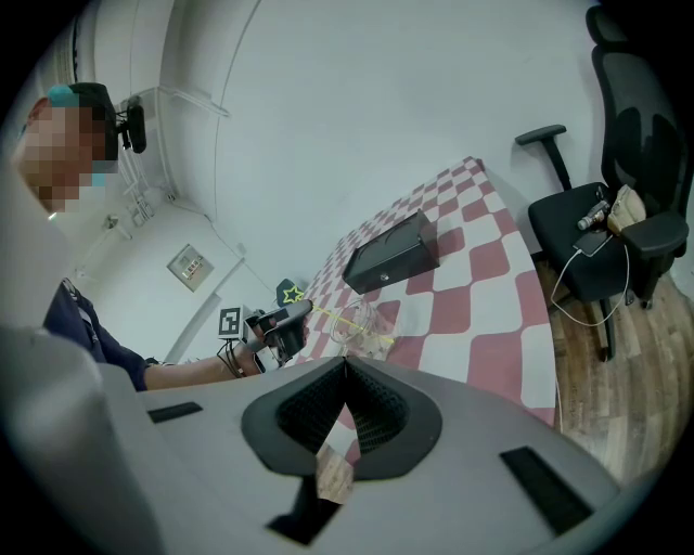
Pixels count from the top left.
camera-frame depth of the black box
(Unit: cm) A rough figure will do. about 31 cm
